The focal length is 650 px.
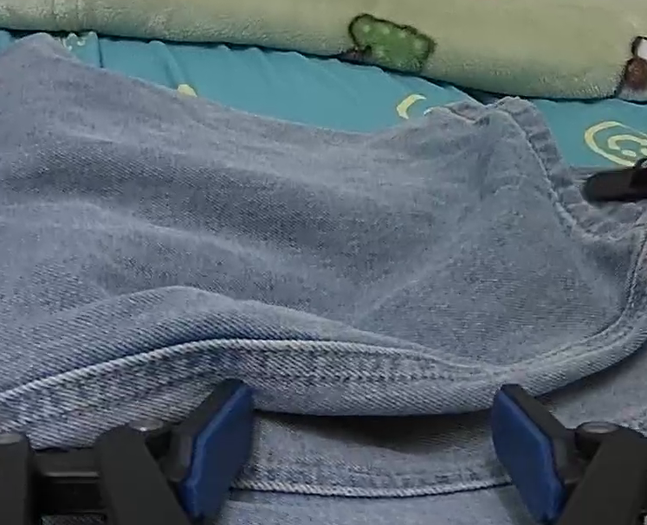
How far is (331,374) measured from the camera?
0.142 meters

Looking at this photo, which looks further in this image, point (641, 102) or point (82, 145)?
point (641, 102)

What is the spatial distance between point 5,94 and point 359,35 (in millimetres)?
349

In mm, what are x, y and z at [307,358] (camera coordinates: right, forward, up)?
(-4, 141, -21)

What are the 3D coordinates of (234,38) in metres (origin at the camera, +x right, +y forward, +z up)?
(-0.076, 0.510, 0.185)

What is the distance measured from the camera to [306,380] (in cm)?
14.2

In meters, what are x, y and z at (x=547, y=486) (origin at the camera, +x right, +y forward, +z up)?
(0.037, 0.100, -0.038)

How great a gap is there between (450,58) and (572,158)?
0.446ft

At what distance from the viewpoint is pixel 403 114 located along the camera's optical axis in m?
0.452

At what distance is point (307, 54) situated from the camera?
0.518m

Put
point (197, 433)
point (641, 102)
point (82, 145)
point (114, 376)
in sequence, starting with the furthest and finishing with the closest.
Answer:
point (641, 102) > point (82, 145) > point (114, 376) > point (197, 433)

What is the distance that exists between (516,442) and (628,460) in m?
0.036

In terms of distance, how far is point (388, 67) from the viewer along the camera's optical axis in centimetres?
51.9

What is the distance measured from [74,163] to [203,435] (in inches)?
4.64

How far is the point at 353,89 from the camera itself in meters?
0.470

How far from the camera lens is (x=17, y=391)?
0.127m

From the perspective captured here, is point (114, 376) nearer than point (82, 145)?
Yes

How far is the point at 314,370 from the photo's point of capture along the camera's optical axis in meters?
0.142

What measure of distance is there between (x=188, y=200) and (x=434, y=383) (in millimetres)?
98

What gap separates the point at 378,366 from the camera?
14.4 cm

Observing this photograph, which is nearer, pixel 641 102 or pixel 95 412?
pixel 95 412

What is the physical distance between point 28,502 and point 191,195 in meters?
0.133

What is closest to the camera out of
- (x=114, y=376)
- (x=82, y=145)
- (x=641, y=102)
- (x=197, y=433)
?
(x=197, y=433)
